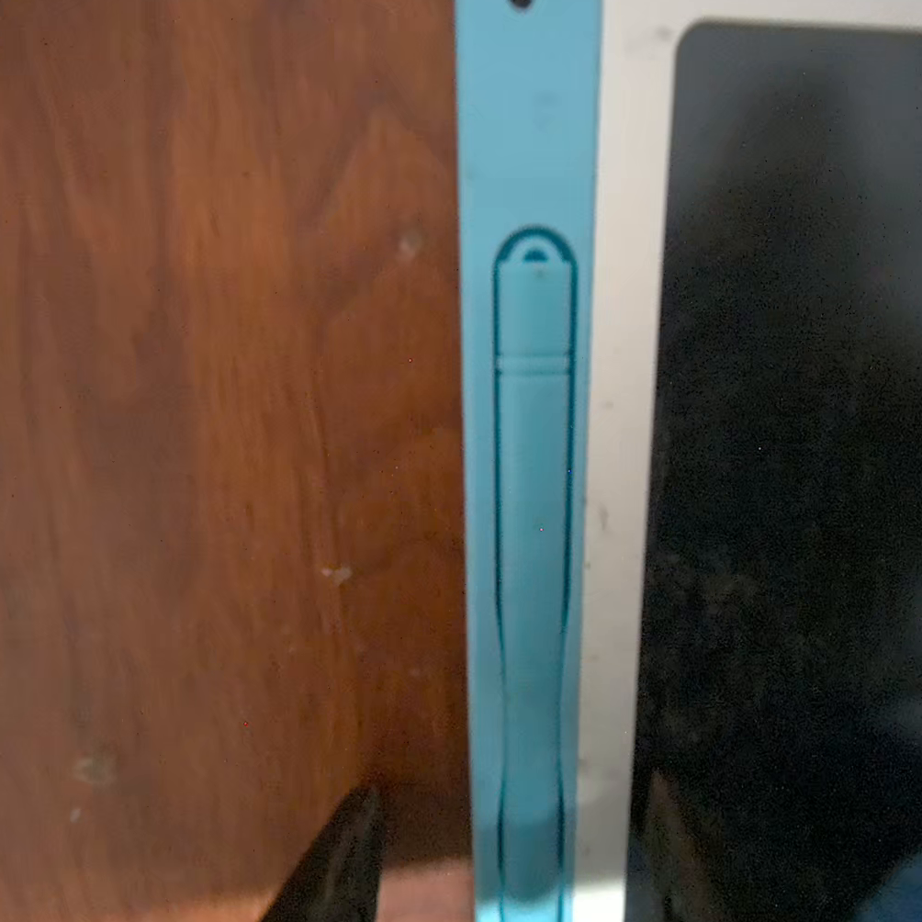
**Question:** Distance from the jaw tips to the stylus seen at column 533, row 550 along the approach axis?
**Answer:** 0.7 centimetres from the fingertips.

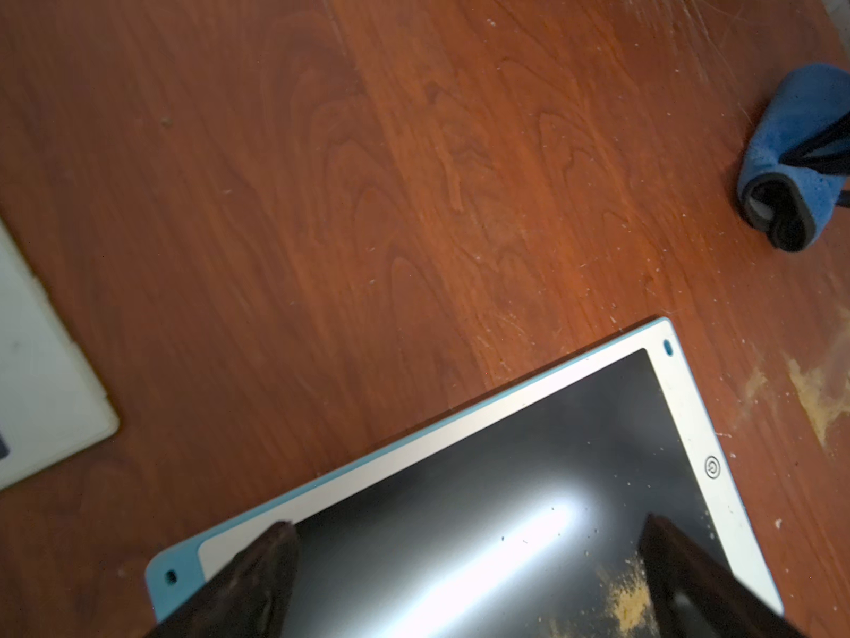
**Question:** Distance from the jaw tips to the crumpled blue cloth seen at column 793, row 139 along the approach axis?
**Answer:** 25.5 centimetres from the fingertips.

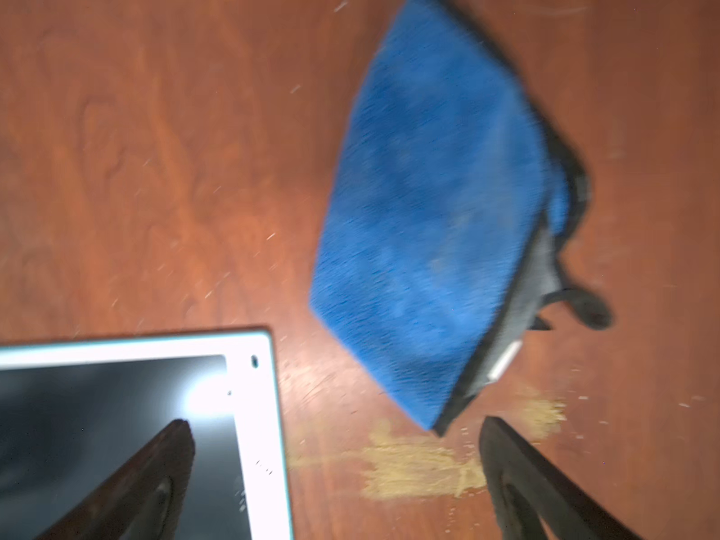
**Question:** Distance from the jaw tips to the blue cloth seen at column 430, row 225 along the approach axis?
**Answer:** 7.9 centimetres from the fingertips.

